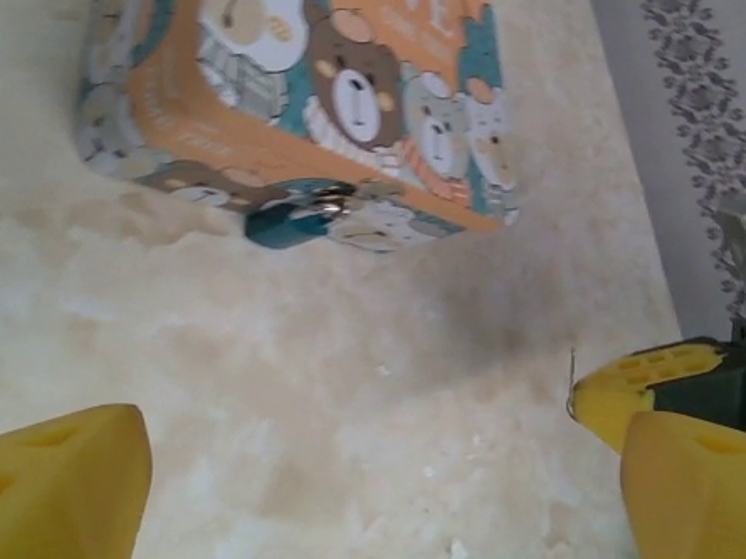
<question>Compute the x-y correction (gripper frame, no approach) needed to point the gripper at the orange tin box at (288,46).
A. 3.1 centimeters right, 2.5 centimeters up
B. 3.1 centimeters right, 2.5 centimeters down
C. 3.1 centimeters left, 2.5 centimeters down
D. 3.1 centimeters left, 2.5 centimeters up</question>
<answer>D</answer>
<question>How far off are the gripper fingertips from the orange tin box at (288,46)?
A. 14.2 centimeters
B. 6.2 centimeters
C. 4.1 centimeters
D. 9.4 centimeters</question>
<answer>A</answer>
